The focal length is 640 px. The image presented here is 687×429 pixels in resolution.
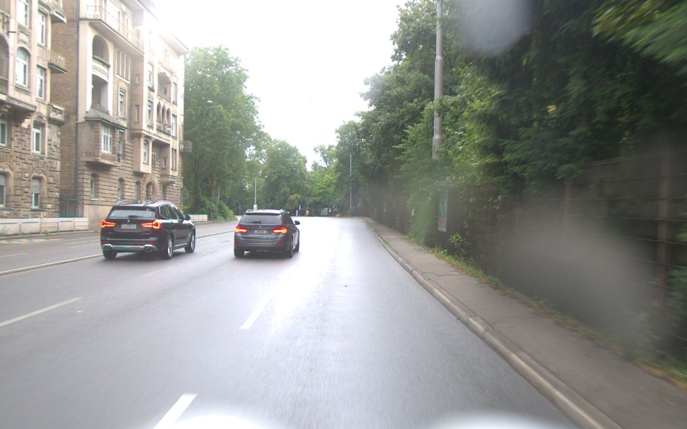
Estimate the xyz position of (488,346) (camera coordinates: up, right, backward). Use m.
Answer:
(-1.44, 1.65, -7.25)

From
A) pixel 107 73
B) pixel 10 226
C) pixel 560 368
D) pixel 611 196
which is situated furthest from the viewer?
pixel 107 73

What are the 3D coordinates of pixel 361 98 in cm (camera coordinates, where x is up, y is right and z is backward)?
(727, 120, -4204)

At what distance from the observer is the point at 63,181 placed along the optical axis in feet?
157

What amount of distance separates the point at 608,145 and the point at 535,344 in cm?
385

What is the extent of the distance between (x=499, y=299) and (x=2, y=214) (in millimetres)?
34585

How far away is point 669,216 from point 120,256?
14.1 m

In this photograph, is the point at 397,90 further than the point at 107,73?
No

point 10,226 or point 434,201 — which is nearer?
point 434,201

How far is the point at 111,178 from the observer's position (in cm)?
5279

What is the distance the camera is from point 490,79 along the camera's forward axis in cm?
1012

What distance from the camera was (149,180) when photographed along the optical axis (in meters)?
62.1

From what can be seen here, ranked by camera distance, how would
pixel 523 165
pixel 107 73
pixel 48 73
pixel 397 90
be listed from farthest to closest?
pixel 107 73, pixel 48 73, pixel 397 90, pixel 523 165

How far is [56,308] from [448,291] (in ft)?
20.8

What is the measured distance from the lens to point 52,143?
139ft

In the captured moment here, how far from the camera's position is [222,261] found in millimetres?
18376

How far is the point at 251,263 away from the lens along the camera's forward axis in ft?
57.9

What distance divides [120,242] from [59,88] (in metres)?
35.5

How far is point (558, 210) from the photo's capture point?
9.36 metres

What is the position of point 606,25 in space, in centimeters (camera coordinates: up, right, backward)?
(188, 275, -660)

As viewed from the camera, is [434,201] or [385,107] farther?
[385,107]

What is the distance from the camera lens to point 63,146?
47.8m

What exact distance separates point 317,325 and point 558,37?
4820 mm
